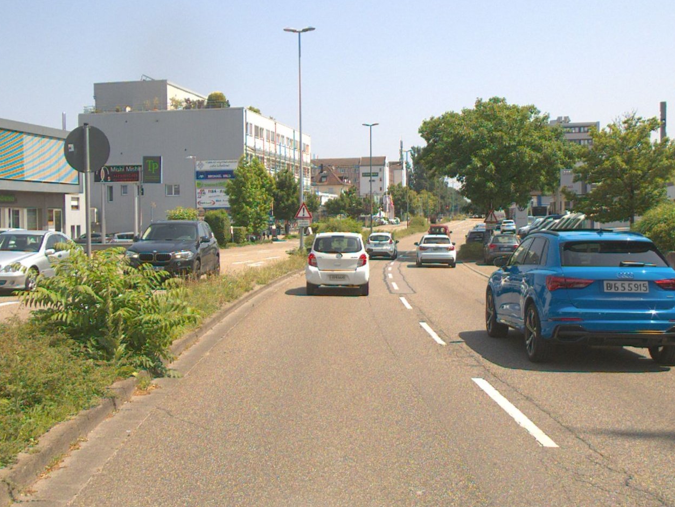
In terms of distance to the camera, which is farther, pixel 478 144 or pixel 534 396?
pixel 478 144

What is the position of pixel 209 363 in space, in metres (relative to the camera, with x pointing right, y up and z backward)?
(-1.48, -1.21, -10.09)

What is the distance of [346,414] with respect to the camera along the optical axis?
24.4 ft

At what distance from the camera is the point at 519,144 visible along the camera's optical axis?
4547 cm

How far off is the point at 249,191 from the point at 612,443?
73260 millimetres

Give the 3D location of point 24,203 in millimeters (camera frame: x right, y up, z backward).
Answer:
(-18708, 2884, -51601)

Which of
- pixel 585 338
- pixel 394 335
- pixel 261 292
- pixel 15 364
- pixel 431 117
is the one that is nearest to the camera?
pixel 15 364

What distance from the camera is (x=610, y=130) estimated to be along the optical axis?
30767 millimetres

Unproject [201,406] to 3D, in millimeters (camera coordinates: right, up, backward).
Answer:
(-1212, -1300, -7787)

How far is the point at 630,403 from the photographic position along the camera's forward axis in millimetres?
8047

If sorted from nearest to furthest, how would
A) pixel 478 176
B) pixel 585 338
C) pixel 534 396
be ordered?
1. pixel 534 396
2. pixel 585 338
3. pixel 478 176

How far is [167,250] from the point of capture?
22704mm

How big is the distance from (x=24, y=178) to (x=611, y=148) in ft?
110

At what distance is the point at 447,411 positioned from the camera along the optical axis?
7587mm

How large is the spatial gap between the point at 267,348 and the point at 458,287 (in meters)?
13.5

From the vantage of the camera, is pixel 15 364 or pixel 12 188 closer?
pixel 15 364

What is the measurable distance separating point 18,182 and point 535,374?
1743 inches

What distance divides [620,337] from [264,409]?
4.19 metres

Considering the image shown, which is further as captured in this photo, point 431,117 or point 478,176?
point 431,117

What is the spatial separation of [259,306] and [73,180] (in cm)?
4065

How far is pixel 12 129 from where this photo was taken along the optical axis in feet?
158

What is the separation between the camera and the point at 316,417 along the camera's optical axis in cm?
747

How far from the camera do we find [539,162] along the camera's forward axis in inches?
1822
